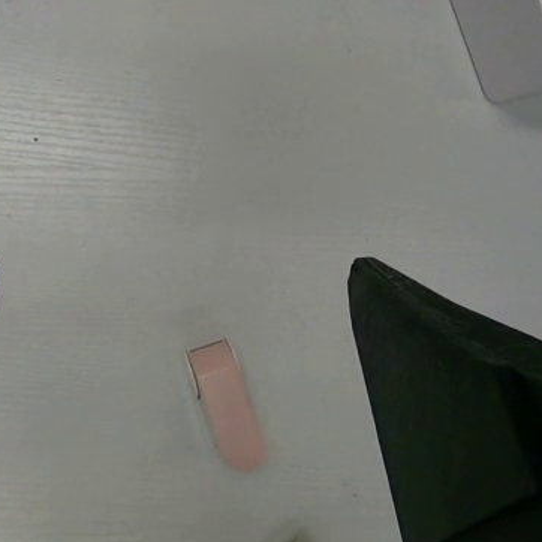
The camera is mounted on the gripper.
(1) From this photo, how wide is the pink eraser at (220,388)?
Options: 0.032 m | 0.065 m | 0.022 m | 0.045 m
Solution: 0.022 m
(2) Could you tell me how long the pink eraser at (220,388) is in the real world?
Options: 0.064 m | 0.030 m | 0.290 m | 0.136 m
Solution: 0.064 m
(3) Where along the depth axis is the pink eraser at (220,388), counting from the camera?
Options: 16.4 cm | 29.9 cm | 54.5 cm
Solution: 29.9 cm
